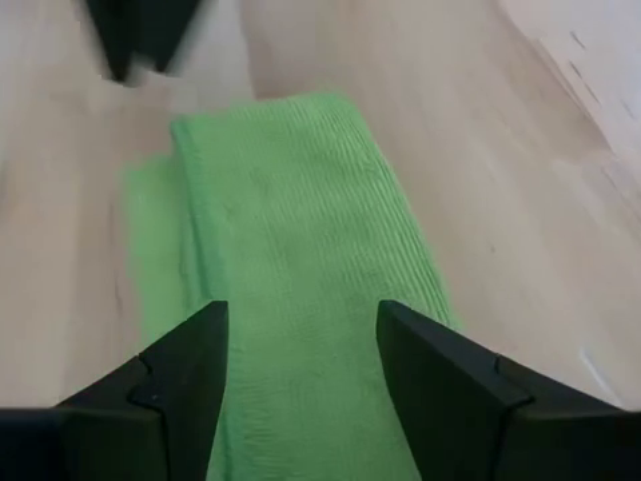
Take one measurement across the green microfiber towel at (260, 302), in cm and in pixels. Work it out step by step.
Real size ≈ 11.0 cm
Opposite edges: (143, 322), (436, 274)
Size in pixels = √((436 − 143)² + (322 − 274)²) = 297 px
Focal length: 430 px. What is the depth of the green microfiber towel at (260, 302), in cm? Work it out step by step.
Distance from the camera = focal length × real size ÷ size in pixels = 430 × 11.0 ÷ 297 = 15.9 cm
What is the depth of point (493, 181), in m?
0.18
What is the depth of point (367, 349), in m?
0.15
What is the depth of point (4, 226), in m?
0.20
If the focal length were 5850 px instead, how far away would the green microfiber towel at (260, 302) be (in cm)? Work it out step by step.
Distance from the camera = focal length × real size ÷ size in pixels = 5850 × 11.0 ÷ 297 = 216.7 cm
